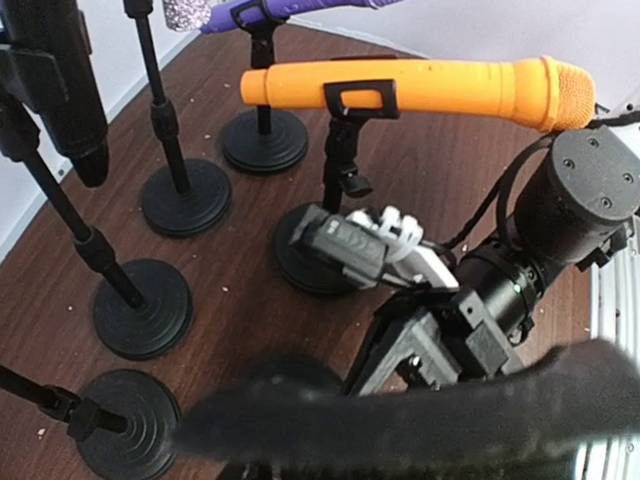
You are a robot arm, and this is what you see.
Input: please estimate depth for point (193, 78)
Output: 59.2 centimeters
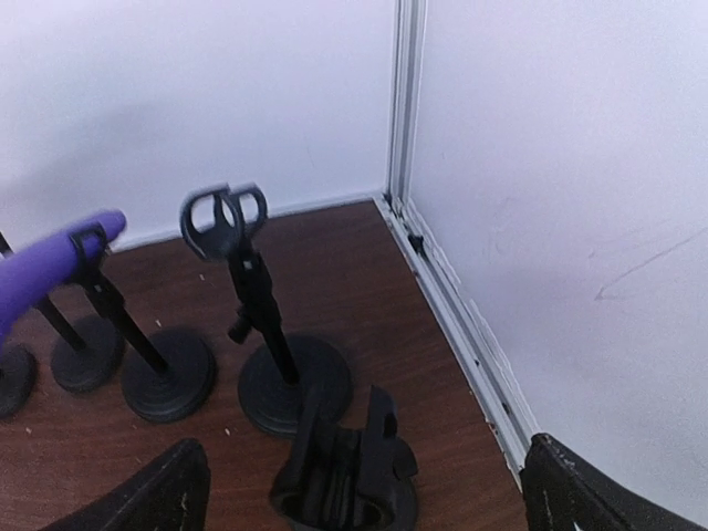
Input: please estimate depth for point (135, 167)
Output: 46.5 centimeters
